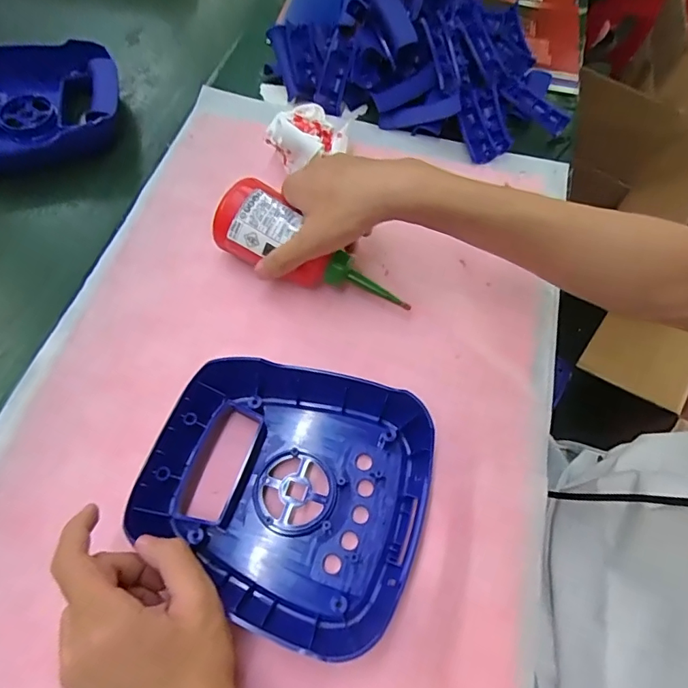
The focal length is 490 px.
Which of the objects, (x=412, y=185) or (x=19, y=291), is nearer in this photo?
(x=412, y=185)

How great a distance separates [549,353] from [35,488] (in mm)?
401

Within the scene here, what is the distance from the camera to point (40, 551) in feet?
1.05

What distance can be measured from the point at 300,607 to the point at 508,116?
0.51 m

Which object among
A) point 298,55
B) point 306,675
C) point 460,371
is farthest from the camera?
point 298,55

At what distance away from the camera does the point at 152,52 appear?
22.48 inches

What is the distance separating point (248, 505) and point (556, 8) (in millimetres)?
708

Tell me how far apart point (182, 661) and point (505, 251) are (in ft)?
1.05

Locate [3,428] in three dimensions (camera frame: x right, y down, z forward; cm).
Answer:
(-24.7, 6.1, 35.3)

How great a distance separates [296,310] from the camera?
1.337 feet

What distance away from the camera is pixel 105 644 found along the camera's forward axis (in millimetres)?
230

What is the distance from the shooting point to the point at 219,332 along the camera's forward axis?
15.68 inches

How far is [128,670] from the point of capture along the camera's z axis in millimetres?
234

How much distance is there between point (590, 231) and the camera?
328 millimetres

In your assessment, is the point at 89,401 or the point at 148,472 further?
the point at 89,401

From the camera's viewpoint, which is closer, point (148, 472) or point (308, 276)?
point (148, 472)

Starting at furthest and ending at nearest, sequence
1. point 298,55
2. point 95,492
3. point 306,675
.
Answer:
point 298,55 > point 95,492 > point 306,675

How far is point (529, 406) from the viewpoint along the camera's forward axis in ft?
1.24

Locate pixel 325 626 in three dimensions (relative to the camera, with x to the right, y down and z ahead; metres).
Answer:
(-0.012, 0.177, 0.304)

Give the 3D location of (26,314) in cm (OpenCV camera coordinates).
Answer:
(-27.2, -2.5, 41.6)

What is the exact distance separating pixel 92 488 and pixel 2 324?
0.18 m

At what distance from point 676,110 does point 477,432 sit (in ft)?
3.21

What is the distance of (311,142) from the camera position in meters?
0.43
